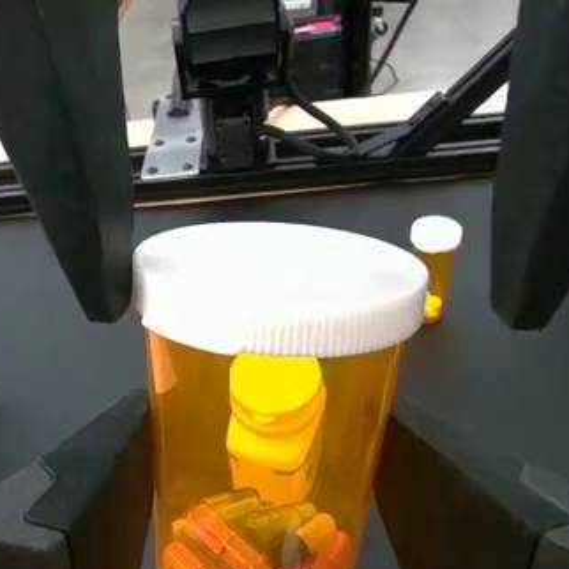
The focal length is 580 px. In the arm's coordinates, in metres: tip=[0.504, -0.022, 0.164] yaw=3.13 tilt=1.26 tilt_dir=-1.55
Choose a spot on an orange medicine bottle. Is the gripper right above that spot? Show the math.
Orange medicine bottle: at (273, 440)
Going straight down, the gripper lands at: (257, 423)
Error right in the picture ≈ 0.001 m
Error up in the picture ≈ -0.023 m
Picture right, in the arm's axes = (cos(yaw), sin(yaw)) = (cos(3.13), sin(3.13)) = (-1.000, 0.012)
Picture up, in the arm's axes = (-sin(yaw), cos(yaw)) = (-0.012, -1.000)
Move = error right × picture right + error up × picture up = 0.001 × (-1.000, 0.012) + (-0.023) × (-0.012, -1.000) = (-0.001, 0.023) m
Target = tip + move = (0.504, -0.022) + (-0.001, 0.023) = (0.503, 0.001) m
Distance to move = √((-0.001)² + 0.023²) = 0.023 m
Lined up (within 0.02 m)? 0.023 ≥ 0.02, so no
